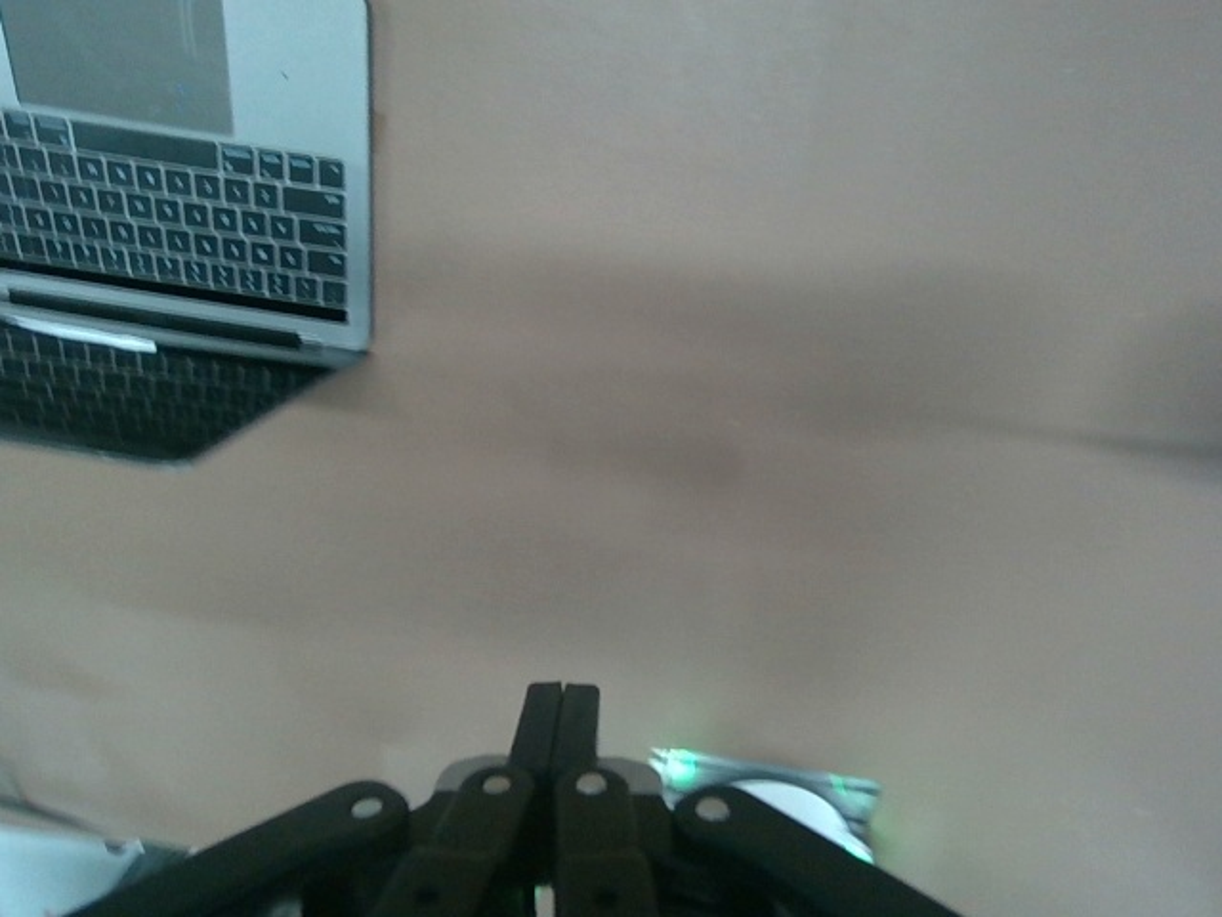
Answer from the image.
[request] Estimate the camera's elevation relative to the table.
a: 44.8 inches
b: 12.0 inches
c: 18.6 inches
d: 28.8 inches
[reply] c
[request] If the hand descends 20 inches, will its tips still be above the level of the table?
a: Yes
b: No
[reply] b
